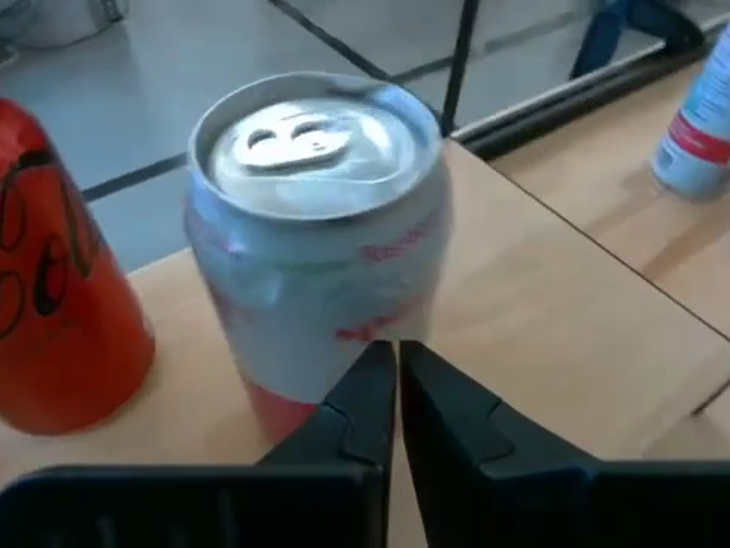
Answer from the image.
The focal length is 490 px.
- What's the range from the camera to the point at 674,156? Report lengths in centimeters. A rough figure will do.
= 34
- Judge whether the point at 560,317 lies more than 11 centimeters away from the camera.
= Yes
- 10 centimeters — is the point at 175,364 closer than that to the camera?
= No
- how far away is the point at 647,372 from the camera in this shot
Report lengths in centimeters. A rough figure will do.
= 21
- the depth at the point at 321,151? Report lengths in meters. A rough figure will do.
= 0.10
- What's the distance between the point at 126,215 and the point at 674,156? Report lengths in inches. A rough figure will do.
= 61
